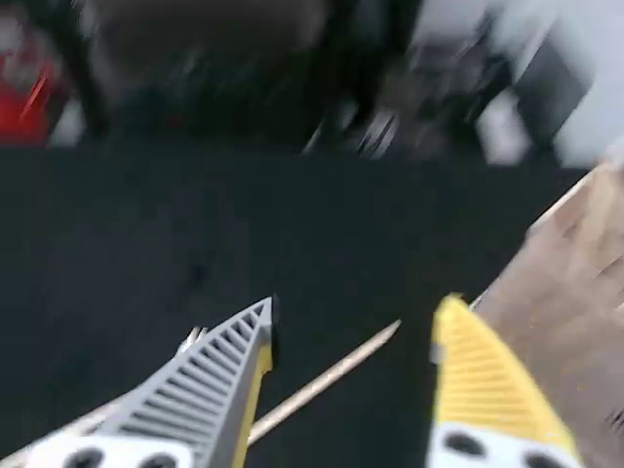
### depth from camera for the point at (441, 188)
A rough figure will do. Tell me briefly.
Roughly 43 cm.

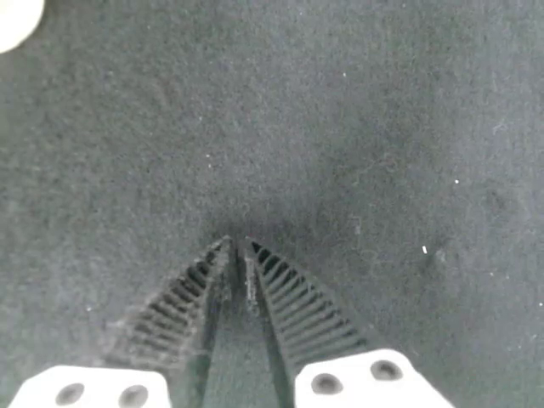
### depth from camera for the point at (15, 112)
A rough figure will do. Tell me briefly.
Roughly 12 cm.

